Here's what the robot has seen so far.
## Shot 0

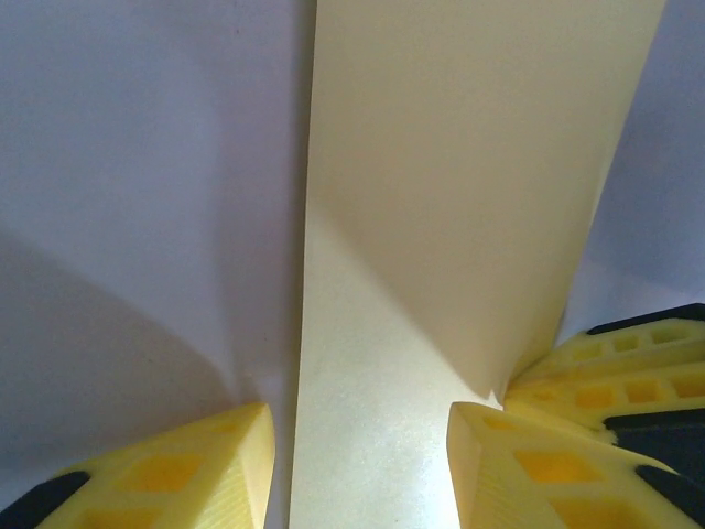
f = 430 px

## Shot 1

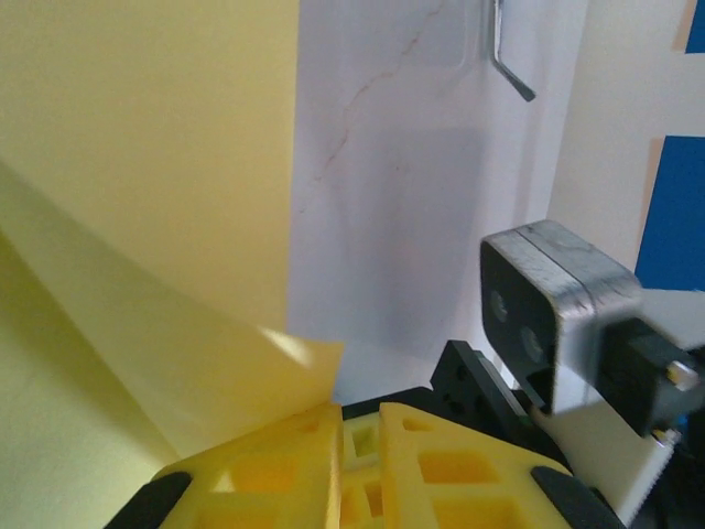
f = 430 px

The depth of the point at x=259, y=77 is 10.7 cm.
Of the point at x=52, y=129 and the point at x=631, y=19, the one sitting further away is the point at x=631, y=19.
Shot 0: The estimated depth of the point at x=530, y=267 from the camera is 13.3 cm.
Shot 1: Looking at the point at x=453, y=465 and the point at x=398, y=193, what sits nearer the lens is the point at x=453, y=465.
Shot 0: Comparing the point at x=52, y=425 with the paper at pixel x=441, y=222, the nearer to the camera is the point at x=52, y=425.
